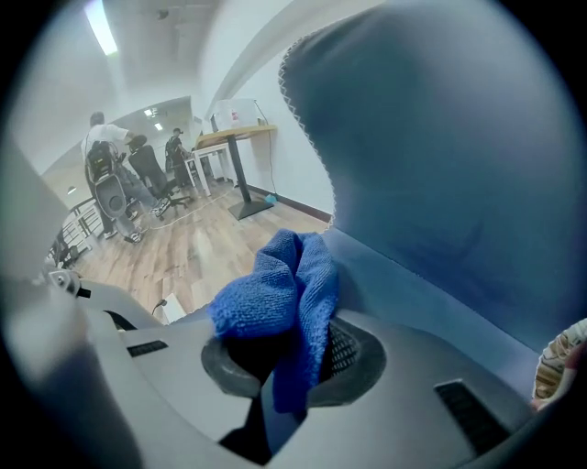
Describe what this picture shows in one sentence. A gripper holds a bunched blue cloth beside a large blue-grey surface with a stitched edge, with people on office chairs and a table in the room behind.
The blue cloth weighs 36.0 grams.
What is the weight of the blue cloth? 36.0 grams
Pixel (303, 213) and the bunched blue terry cloth seen at (276, 294): which one is nearer to the camera? The bunched blue terry cloth seen at (276, 294).
Length of the straight line joining pixel (303, 213) and the bunched blue terry cloth seen at (276, 294) in cm? 107.0 cm.
Range to pixel (263, 274) in cm? 8.4 cm.
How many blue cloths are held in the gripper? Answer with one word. One
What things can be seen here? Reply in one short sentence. There is a blue cloth, a gripper, a blue-grey stitched surface, a wooden-topped table, office chairs, people and a wood-look floor.
